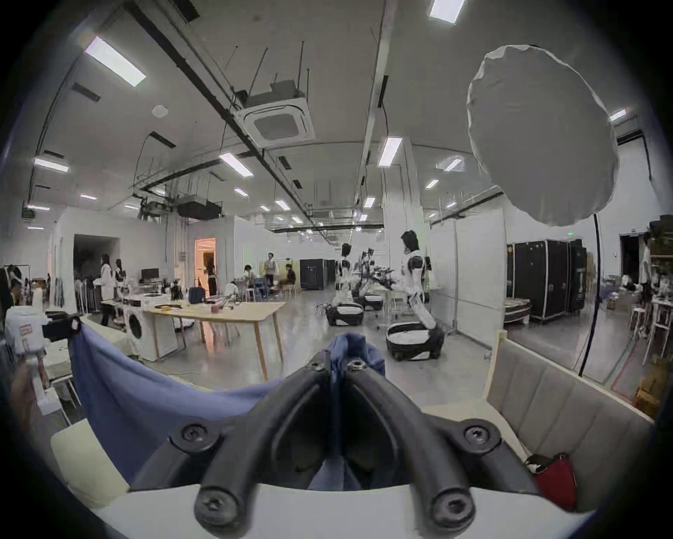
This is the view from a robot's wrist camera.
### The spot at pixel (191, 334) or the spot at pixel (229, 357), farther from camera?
spot at pixel (191, 334)

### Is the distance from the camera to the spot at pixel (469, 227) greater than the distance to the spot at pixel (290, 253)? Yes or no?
no

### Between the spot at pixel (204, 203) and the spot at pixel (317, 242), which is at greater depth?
spot at pixel (317, 242)

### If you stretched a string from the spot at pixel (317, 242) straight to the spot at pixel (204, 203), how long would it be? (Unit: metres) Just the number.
4.44

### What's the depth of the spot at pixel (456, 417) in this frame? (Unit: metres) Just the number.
0.65

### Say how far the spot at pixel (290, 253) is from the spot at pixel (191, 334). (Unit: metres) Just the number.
5.17

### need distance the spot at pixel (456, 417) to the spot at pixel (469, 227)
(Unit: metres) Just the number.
2.53

